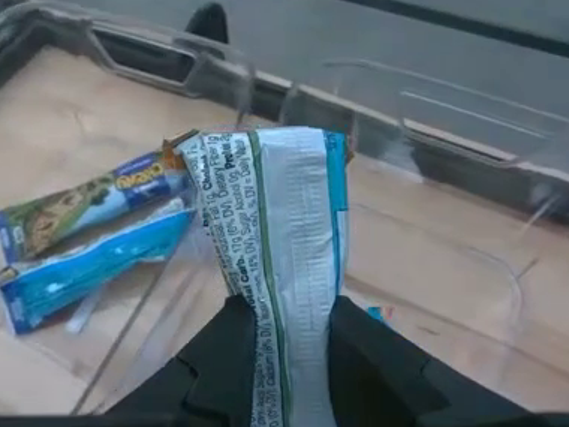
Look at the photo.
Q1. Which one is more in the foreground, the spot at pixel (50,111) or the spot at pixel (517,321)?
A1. spot at pixel (517,321)

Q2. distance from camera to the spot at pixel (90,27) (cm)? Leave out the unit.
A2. 40.8

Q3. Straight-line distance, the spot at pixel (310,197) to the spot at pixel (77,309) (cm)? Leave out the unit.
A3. 24.2

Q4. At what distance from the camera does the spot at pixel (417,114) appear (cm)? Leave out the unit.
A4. 35.9

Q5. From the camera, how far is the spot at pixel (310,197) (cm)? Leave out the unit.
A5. 9.8

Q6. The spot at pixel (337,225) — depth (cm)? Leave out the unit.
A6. 10.0

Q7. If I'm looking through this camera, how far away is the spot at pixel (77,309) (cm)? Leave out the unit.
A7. 28.9

